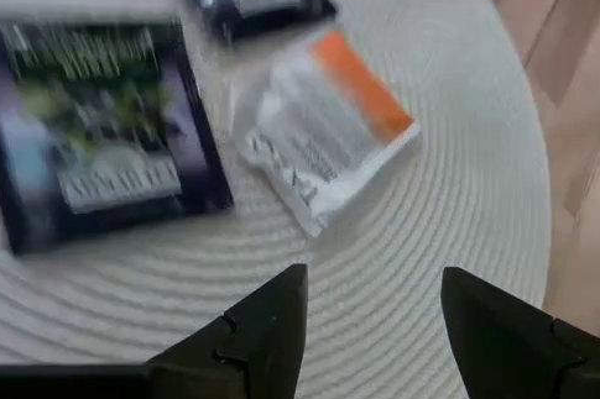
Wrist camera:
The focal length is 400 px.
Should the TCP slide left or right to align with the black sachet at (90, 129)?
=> left
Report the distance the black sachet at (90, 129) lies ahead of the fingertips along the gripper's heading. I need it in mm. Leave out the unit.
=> 35
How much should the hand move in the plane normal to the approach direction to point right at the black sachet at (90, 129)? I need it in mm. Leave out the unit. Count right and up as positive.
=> (-94, 38)
